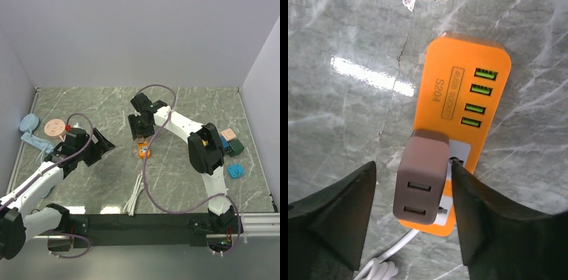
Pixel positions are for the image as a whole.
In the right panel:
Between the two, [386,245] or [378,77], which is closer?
[378,77]

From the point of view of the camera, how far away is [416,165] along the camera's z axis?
118 mm

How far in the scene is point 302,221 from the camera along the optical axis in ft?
0.20

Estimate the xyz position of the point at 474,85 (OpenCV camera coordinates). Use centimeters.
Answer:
(2.8, -3.2, 13.6)

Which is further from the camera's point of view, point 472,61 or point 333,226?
point 472,61

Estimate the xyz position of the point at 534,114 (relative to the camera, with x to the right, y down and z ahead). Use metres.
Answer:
(0.078, -0.019, 0.168)

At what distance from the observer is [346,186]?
9.9cm

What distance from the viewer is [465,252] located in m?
0.10

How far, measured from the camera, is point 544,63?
15.2 centimetres

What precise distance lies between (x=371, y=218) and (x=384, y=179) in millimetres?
63

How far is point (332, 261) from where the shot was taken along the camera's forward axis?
0.08 m

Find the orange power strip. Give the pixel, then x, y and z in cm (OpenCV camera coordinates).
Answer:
(466, 64), at (2.2, -4.3, 13.0)

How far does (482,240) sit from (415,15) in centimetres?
14.0

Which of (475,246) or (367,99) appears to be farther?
(367,99)

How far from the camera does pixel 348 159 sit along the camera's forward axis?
218 mm

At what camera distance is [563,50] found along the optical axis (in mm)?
146

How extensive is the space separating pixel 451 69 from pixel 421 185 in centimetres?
6.8

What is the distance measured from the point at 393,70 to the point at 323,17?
0.06 metres
